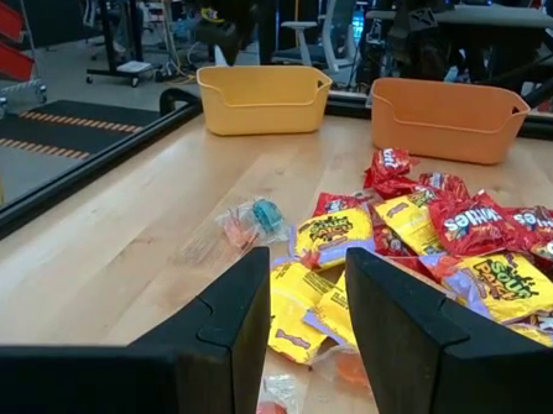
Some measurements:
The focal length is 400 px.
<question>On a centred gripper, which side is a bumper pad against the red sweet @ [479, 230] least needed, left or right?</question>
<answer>Left.</answer>
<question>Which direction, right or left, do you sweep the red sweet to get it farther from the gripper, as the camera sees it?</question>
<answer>Right.</answer>
